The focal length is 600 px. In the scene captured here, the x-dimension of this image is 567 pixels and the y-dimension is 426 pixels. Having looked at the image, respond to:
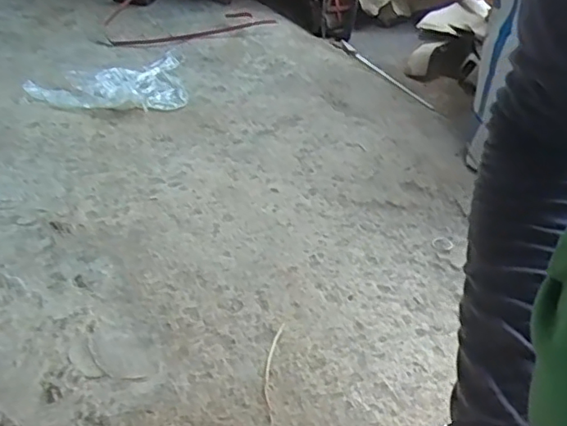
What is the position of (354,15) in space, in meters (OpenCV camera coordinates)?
(0.148, -0.413, 1.243)

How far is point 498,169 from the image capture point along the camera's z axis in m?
0.359

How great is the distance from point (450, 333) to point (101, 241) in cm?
35.6

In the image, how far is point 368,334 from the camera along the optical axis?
54.3cm

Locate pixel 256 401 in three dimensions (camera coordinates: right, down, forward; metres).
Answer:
(-0.021, 0.151, 0.479)

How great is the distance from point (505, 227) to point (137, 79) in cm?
67.4

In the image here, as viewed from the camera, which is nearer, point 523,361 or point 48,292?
point 523,361

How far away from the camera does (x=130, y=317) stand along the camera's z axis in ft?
1.739

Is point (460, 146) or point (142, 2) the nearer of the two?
point (460, 146)

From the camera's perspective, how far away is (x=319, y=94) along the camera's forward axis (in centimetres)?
90.0

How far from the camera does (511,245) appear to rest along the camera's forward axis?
347mm

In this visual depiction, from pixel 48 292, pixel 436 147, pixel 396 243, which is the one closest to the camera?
pixel 48 292

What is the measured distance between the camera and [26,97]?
0.819 metres

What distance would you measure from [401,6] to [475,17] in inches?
6.72

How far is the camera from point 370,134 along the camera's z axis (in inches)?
32.42

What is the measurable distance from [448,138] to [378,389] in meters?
0.442

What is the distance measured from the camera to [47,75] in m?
0.895

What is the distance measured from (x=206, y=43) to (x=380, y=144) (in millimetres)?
392

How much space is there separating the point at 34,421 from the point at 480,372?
1.053ft

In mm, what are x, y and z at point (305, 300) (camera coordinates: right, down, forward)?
(21, 83, 569)

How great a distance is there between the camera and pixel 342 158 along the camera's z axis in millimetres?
778

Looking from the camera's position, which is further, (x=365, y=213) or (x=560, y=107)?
(x=365, y=213)

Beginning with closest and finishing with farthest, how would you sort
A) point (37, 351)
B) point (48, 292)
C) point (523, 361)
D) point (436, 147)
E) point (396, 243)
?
point (523, 361)
point (37, 351)
point (48, 292)
point (396, 243)
point (436, 147)
